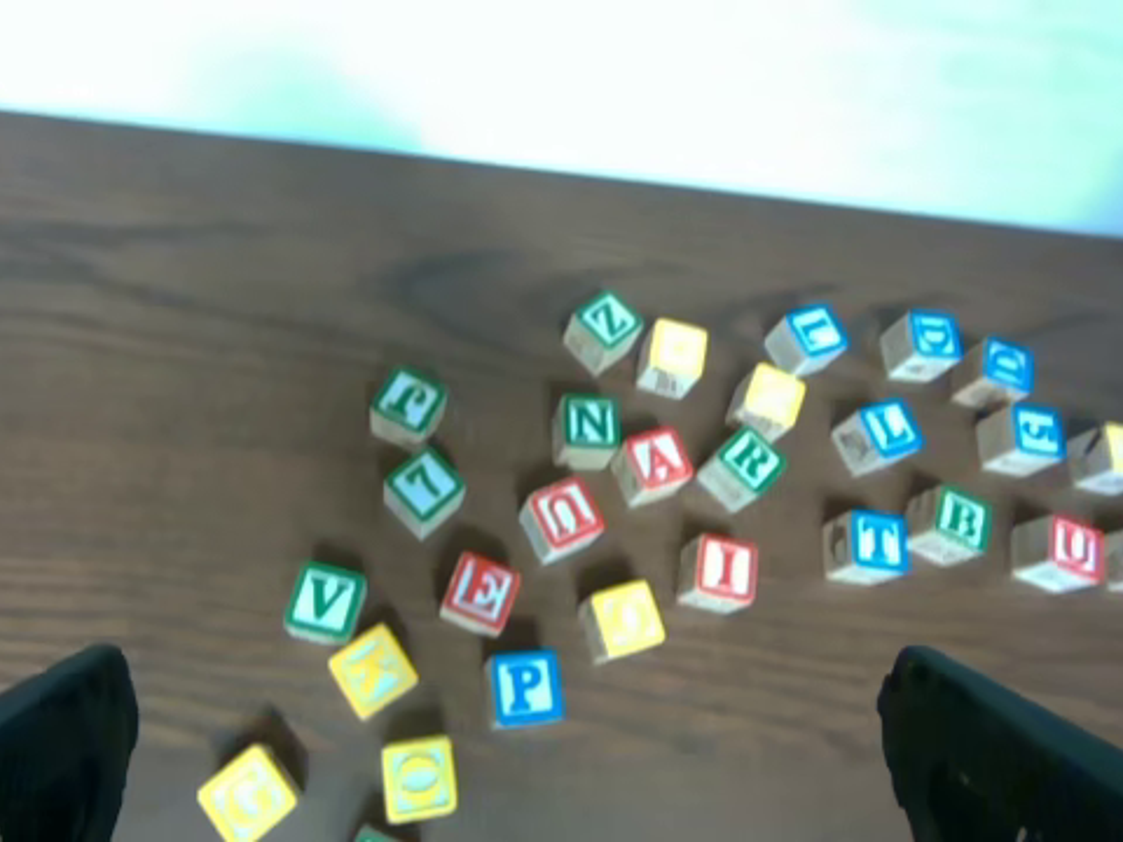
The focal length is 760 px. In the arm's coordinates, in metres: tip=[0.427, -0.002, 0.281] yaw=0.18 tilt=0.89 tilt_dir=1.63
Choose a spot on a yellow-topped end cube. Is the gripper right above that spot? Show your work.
Yellow-topped end cube: pixel (419, 784)
Going straight down, the gripper lands at: (404, 744)
Offset right in the image ~ 0.007 m
Offset up in the image ~ -0.016 m
Image right, in the arm's axes = (cos(yaw), sin(yaw)) = (cos(0.18), sin(0.18)) = (0.984, 0.179)
Image up, in the arm's axes = (-sin(yaw), cos(yaw)) = (-0.179, 0.984)
Move = offset right * image right + offset up * image up = 0.007 * (0.984, 0.179) + (-0.016) * (-0.179, 0.984) = (0.010, -0.014) m
Goal = tip + move = (0.427, -0.002) + (0.010, -0.014) = (0.437, -0.016) m
Length of the move = sqrt(0.010**2 + (-0.014)**2) = 0.017 m
Lined up (within 0.02 m)? 0.017 < 0.02, so yes
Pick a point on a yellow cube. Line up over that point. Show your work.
Yellow cube: pixel (373, 670)
Going straight down, the gripper lands at: (404, 744)
Offset right in the image ~ -0.016 m
Offset up in the image ~ 0.030 m
Image right, in the arm's axes = (cos(yaw), sin(yaw)) = (cos(0.18), sin(0.18)) = (0.984, 0.179)
Image up, in the arm's axes = (-sin(yaw), cos(yaw)) = (-0.179, 0.984)
Move = offset right * image right + offset up * image up = -0.016 * (0.984, 0.179) + 0.030 * (-0.179, 0.984) = (-0.021, 0.027) m
Goal = tip + move = (0.427, -0.002) + (-0.021, 0.027) = (0.406, 0.025) m
Length of the move = sqrt((-0.021)**2 + 0.027**2) = 0.034 m
Lined up before moving (within 0.02 m)? 0.034 >= 0.02, so no
